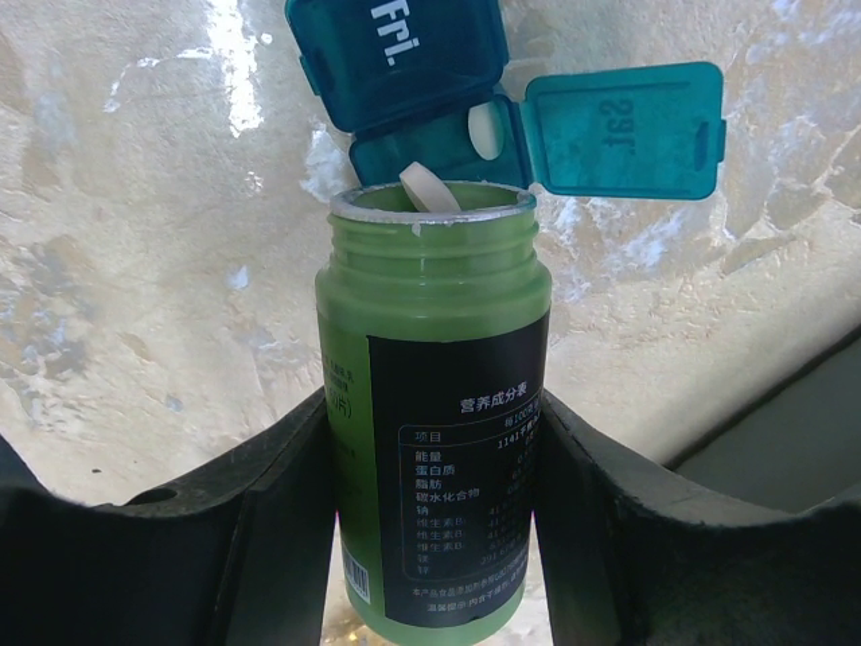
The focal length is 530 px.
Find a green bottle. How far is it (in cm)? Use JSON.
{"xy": [435, 302], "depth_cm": 9.1}
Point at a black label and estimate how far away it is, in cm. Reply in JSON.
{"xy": [455, 404], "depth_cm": 9.8}
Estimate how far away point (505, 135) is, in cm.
11.9
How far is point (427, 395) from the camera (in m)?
0.10
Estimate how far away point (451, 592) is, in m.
0.11
